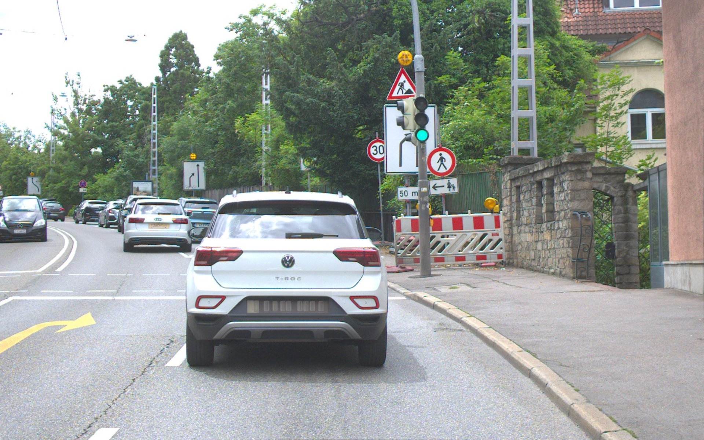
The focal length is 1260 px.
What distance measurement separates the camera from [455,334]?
563 inches

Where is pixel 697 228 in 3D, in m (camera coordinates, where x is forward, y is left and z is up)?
(17.23, -4.77, -0.18)

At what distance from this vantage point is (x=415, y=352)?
42.2ft

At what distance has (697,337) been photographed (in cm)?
1243

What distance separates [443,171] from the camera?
25.1 meters

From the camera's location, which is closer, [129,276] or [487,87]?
[129,276]

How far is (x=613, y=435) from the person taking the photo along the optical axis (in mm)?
7858

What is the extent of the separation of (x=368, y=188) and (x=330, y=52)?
4.20m

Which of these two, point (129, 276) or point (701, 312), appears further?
point (129, 276)

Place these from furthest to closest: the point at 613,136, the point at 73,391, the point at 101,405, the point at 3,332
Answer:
1. the point at 613,136
2. the point at 3,332
3. the point at 73,391
4. the point at 101,405

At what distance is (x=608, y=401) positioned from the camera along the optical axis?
358 inches

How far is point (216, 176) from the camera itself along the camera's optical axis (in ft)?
228

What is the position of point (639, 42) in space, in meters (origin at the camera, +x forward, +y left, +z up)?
(38.81, -8.96, 5.32)

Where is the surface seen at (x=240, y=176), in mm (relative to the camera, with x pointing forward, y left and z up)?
(66200, 5743, 2065)

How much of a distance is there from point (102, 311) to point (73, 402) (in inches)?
297

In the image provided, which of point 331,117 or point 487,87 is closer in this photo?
point 487,87

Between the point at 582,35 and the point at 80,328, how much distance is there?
1107 inches

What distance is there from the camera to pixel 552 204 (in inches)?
860

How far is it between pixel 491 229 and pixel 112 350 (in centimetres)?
1193

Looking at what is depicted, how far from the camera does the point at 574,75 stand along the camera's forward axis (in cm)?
3621

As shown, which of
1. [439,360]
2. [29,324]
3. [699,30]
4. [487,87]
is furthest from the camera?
[487,87]

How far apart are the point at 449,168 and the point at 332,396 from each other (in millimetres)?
15500

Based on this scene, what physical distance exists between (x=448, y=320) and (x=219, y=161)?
54.1 m
